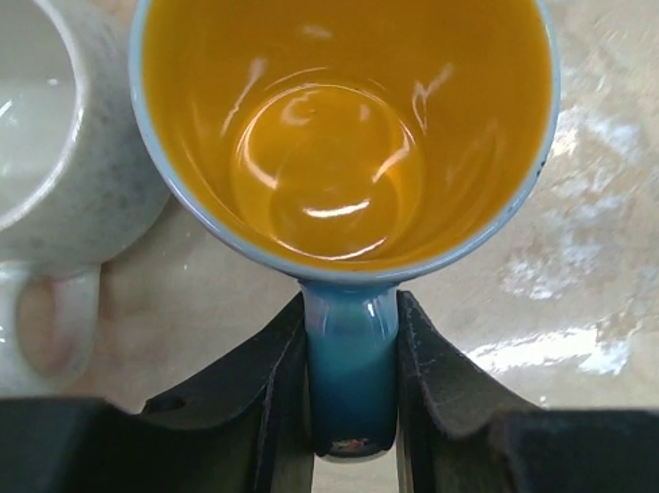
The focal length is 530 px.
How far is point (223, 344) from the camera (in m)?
0.22
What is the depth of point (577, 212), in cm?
23.8
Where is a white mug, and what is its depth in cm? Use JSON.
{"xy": [57, 186], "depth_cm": 13.2}
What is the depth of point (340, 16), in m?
0.14
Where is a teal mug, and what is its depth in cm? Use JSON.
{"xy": [344, 58], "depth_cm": 14.7}
